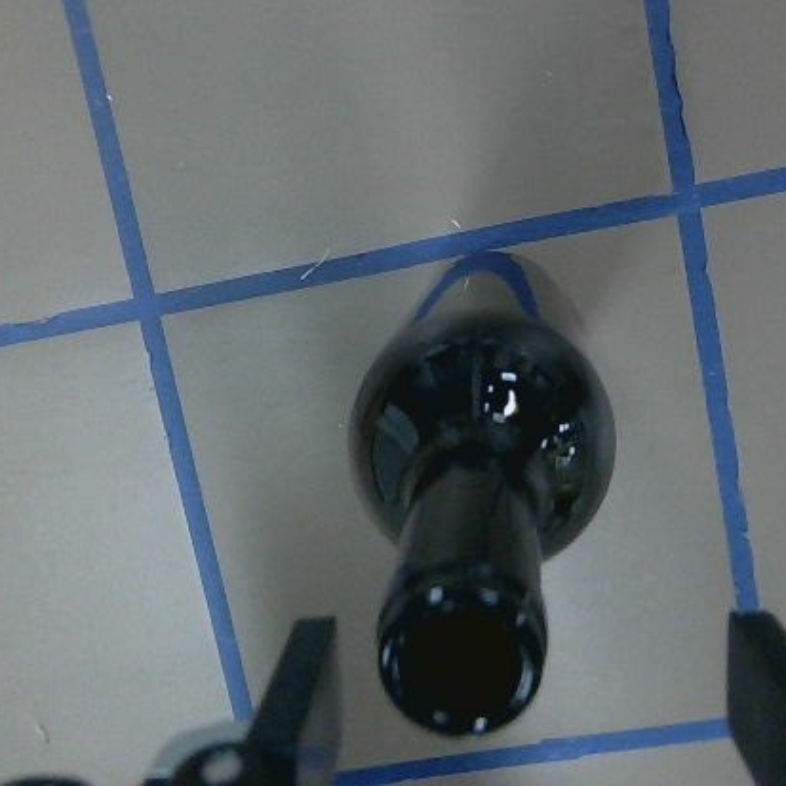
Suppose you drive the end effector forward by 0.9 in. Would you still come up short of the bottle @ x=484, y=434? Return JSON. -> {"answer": true}
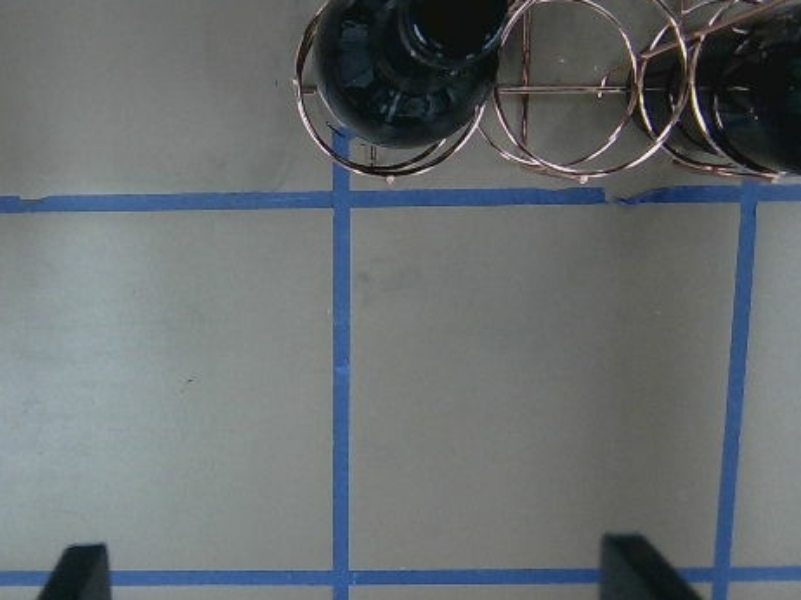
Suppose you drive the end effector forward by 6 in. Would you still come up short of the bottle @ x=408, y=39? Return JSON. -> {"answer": false}
